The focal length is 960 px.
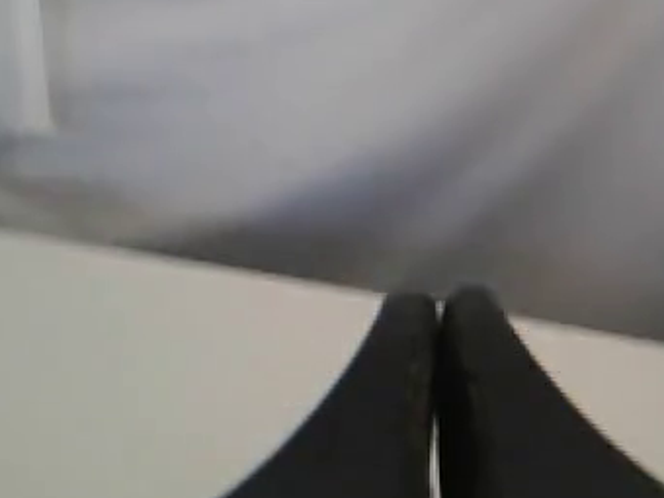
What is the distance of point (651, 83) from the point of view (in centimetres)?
79.4

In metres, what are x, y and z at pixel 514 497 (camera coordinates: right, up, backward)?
(0.013, -0.018, -0.072)

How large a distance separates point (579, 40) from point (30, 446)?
506 millimetres

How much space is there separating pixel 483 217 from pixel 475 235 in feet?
0.06

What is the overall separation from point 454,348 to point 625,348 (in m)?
0.66

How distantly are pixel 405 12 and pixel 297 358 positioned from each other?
29.8 centimetres

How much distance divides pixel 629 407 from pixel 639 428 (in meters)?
0.02

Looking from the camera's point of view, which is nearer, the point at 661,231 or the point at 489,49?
the point at 489,49

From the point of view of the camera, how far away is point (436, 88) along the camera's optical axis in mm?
798

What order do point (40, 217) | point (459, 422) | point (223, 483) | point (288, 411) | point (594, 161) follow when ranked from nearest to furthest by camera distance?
point (459, 422) < point (223, 483) < point (288, 411) < point (594, 161) < point (40, 217)

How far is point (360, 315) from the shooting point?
2.313 feet

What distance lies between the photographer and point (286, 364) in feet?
2.13

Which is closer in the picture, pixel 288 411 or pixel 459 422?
pixel 459 422

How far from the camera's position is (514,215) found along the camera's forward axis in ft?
2.84

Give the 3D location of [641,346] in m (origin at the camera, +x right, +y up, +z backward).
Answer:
(0.235, -0.075, -0.724)

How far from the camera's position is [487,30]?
77.1 cm

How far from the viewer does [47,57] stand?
0.81m

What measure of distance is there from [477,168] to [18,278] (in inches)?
14.94

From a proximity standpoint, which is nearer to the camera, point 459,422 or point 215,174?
point 459,422

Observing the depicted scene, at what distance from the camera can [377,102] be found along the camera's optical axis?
2.645 feet

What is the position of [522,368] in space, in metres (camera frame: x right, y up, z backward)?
(0.019, -0.012, -0.096)

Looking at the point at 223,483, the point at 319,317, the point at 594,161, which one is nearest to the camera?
the point at 223,483

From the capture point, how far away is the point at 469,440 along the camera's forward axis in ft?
0.28
